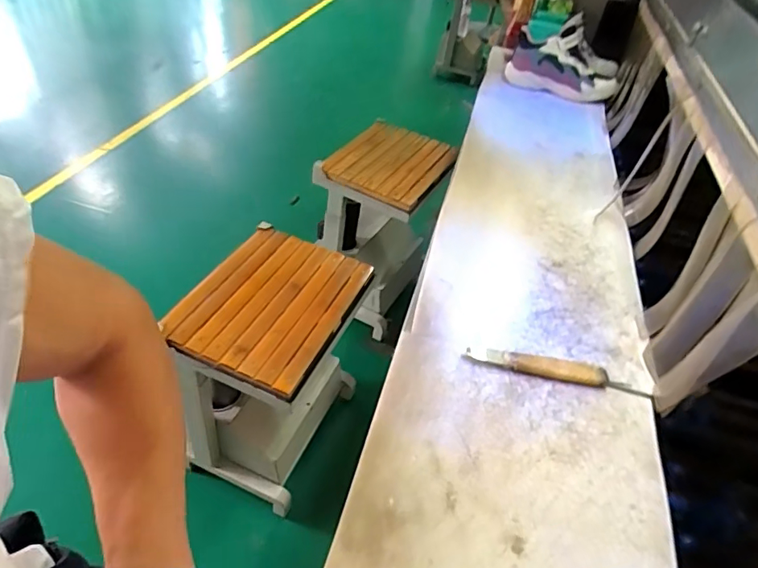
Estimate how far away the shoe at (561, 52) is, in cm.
122.3
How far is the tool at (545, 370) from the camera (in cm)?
58.9
